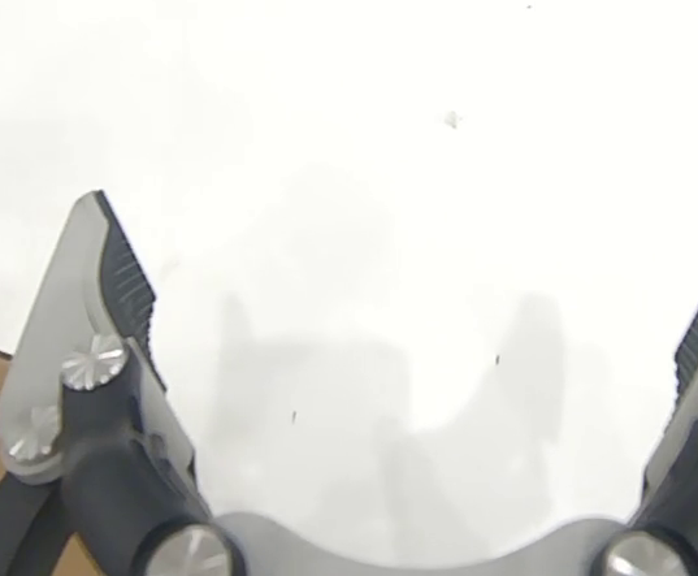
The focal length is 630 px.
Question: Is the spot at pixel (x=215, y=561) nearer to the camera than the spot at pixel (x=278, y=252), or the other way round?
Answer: the spot at pixel (x=215, y=561)

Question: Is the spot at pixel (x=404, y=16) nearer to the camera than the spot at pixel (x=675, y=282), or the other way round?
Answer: the spot at pixel (x=675, y=282)

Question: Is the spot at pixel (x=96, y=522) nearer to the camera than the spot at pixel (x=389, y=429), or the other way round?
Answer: the spot at pixel (x=96, y=522)

